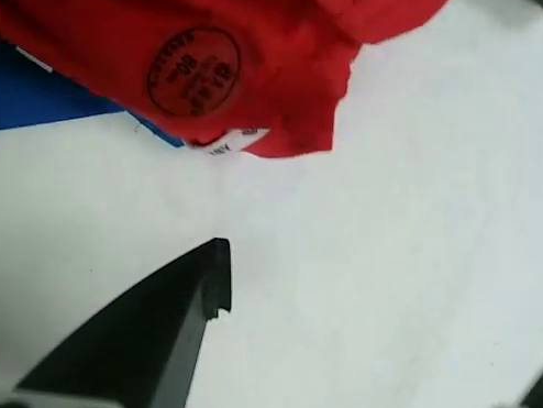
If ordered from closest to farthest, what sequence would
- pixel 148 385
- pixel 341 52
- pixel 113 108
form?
pixel 148 385, pixel 341 52, pixel 113 108

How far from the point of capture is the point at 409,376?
224 mm

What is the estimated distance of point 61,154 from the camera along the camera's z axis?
0.18 meters

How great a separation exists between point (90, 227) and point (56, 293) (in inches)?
1.32

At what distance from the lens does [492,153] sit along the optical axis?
193mm

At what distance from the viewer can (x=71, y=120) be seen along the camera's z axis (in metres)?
0.18

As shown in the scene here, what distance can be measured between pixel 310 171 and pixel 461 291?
0.08 m

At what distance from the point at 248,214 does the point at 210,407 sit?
0.09 m

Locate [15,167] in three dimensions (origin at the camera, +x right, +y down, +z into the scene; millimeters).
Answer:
(-97, -14, 185)

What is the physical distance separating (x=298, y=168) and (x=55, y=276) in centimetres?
10.8

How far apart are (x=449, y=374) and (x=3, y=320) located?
19.0cm

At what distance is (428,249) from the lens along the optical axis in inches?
8.05

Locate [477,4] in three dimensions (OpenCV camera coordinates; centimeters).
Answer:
(7.1, -6.9, 17.4)

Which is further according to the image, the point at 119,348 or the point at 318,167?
the point at 318,167

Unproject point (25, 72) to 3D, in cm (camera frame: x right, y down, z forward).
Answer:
(-8.7, -4.6, 17.0)

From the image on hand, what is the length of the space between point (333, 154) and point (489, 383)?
0.12 meters

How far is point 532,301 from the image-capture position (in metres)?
0.21

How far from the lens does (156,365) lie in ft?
0.29

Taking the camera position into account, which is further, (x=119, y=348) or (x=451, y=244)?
(x=451, y=244)

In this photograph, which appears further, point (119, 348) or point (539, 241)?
point (539, 241)

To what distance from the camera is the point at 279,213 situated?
0.644 feet

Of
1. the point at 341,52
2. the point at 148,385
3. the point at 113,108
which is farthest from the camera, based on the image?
the point at 113,108

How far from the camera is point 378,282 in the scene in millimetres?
209
